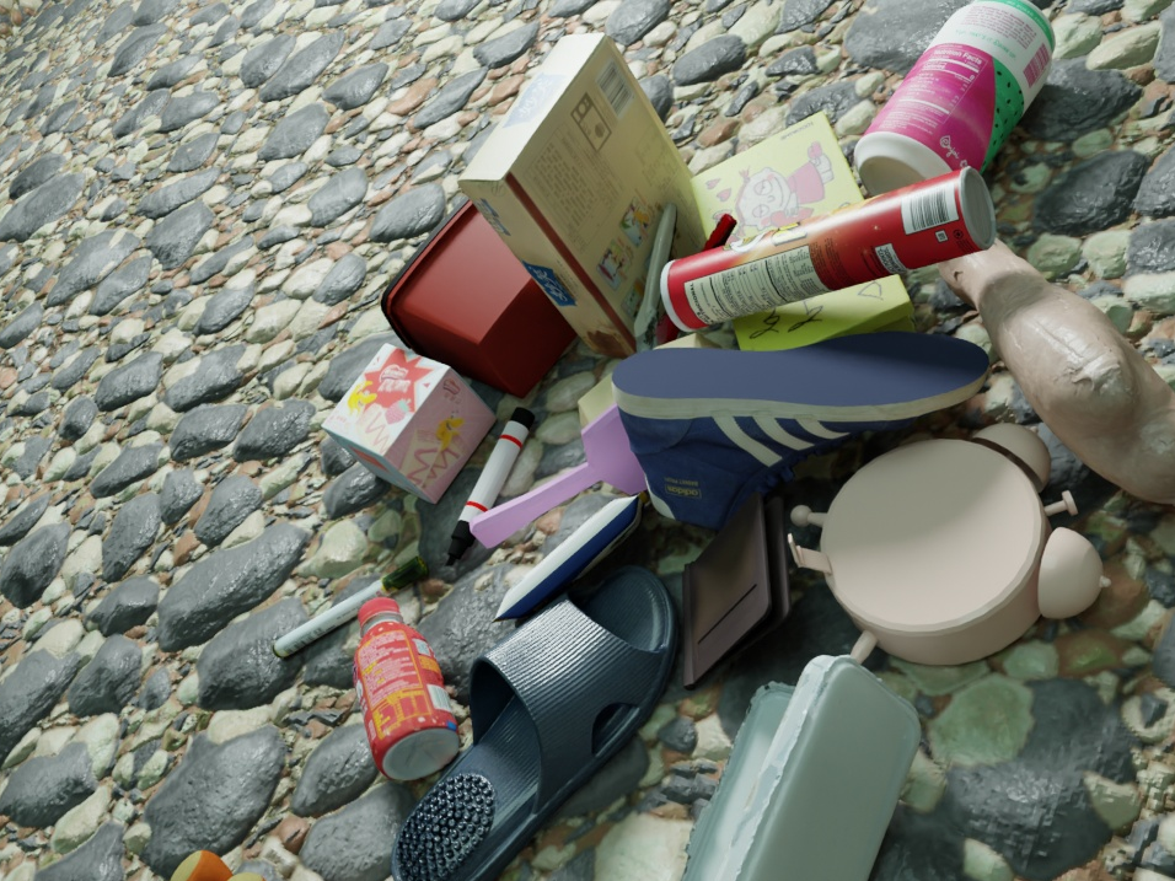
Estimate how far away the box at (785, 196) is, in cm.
83.7
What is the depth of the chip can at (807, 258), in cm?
72.7
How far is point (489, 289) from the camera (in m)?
0.926
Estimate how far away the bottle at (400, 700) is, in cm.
81.2
